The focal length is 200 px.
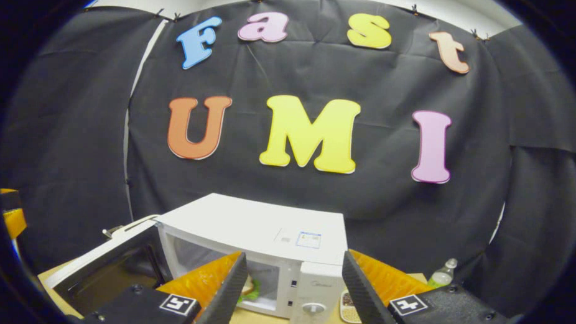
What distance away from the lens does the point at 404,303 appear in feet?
0.183

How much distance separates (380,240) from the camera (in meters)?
0.665

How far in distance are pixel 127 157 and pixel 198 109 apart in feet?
1.934

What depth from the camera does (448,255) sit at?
56.5 cm

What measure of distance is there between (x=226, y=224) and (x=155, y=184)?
69.3 centimetres

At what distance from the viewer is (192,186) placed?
821mm

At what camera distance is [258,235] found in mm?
380

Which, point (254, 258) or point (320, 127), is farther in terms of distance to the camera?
point (320, 127)

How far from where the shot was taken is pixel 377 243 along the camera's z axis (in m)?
0.667

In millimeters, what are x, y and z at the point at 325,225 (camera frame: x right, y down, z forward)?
(93, 175, 461)

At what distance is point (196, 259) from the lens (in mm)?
458

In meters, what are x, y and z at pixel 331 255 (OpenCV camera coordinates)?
(0.079, 0.190, 0.317)

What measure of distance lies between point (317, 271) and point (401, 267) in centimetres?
64.3

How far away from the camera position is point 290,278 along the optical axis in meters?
0.310

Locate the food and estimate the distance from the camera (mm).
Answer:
[251, 288], 390 mm
